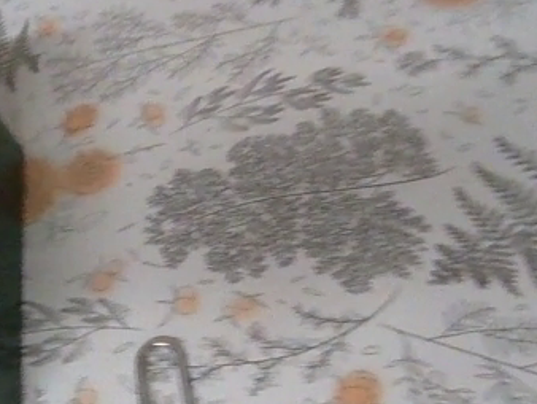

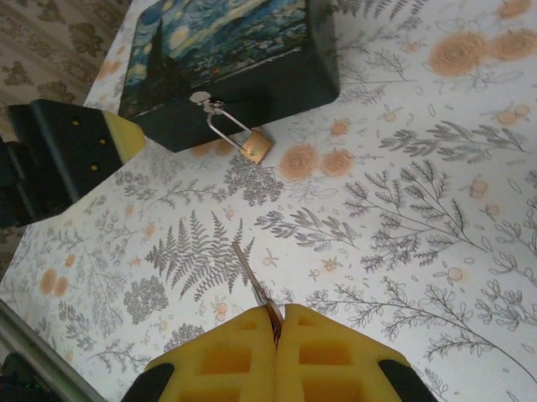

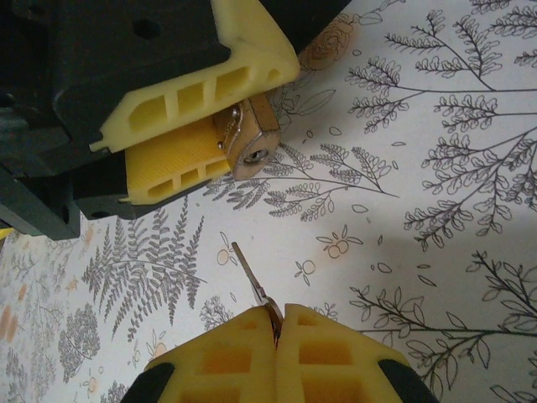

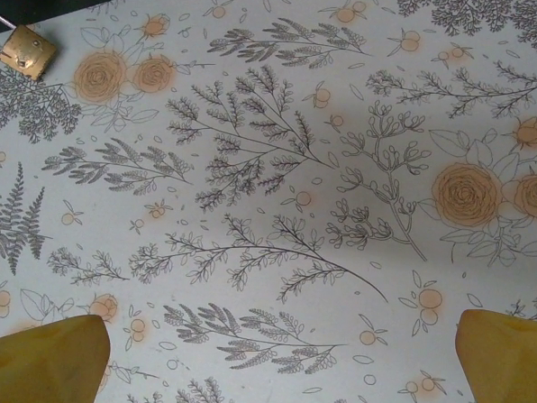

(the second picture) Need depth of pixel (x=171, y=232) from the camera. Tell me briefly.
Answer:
397 mm.
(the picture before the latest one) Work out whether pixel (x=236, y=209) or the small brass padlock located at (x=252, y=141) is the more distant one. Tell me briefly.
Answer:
Pixel (x=236, y=209), by depth.
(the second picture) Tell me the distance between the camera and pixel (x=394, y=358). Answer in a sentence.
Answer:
I'd estimate 64 mm.
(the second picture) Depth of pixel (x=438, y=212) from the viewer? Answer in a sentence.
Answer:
That's 257 mm.
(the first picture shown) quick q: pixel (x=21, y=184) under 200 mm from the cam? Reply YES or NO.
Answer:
NO
